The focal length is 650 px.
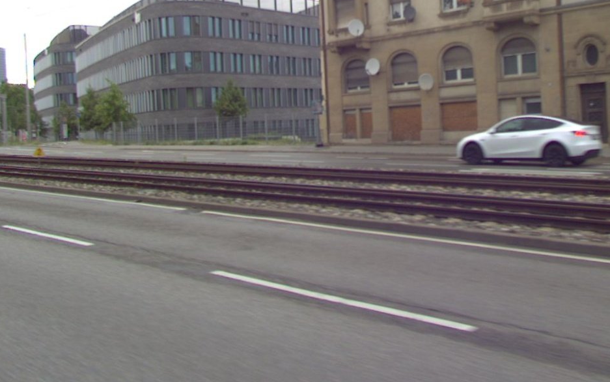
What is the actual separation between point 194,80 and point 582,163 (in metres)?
53.6

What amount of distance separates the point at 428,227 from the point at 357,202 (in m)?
3.67

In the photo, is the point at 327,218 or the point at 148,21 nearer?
the point at 327,218

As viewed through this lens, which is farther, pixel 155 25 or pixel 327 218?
pixel 155 25

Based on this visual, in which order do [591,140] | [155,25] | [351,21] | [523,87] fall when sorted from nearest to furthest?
1. [591,140]
2. [523,87]
3. [351,21]
4. [155,25]

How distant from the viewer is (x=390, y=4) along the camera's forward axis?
33.9m

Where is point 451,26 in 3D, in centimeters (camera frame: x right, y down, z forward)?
(729, -789, 3124)

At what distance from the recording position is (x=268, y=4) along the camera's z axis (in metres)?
78.3

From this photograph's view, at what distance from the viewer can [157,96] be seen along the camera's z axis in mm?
68567

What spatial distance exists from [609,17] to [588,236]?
2171 centimetres

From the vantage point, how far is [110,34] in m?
79.6

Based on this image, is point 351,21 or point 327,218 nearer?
point 327,218

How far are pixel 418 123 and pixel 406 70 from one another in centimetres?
286

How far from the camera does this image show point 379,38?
3450 cm

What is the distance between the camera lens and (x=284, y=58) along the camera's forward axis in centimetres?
7564

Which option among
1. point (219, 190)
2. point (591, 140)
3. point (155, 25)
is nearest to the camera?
point (219, 190)

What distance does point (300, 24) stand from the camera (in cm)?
7737

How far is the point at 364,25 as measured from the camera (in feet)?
114

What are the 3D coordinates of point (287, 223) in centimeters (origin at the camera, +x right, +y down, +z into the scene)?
(-27, 50, 1038)

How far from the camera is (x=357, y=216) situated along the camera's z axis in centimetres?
1034

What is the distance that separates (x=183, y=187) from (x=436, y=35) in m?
19.4

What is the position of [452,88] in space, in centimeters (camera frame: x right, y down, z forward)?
(733, -490, 3161)

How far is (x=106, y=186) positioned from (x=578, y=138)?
13478 mm
